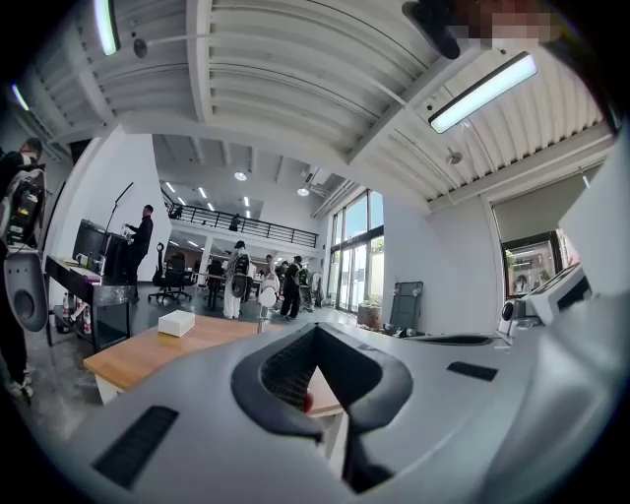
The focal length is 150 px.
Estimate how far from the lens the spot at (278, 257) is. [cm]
736.7
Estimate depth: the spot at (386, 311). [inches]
123.0
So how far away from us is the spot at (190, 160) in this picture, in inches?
216.1
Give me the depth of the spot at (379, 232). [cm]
423.6
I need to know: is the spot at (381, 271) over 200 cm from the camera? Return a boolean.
true
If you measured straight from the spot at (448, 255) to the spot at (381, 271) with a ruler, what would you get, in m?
2.011
